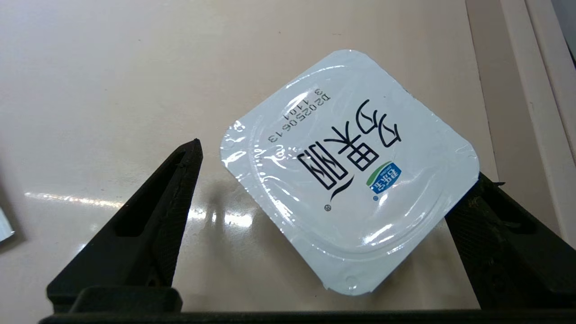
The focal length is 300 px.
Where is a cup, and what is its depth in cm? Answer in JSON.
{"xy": [351, 171], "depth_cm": 8.9}
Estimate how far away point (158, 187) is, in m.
0.093
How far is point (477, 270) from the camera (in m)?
0.085
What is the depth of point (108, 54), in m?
0.184
